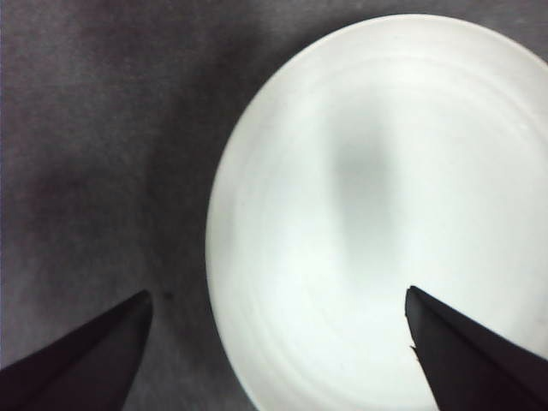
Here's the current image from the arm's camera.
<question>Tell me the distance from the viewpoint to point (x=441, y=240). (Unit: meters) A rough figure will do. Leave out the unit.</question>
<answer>0.19</answer>
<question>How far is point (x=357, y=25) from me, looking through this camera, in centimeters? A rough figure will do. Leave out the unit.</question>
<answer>17</answer>
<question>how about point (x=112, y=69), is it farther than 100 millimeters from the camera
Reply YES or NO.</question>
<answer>YES.</answer>
